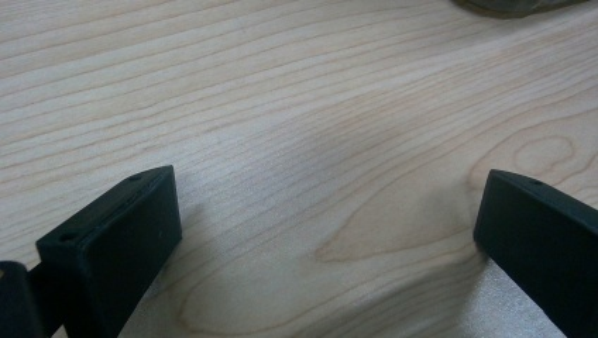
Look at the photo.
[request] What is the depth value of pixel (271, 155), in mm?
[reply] 109 millimetres
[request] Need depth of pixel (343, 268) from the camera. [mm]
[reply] 93 millimetres
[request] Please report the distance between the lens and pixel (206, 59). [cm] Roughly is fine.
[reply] 13 centimetres
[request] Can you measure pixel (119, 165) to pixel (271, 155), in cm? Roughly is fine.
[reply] 5 centimetres
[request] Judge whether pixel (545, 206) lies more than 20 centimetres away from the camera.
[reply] no
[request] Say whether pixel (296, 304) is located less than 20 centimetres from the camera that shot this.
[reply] yes
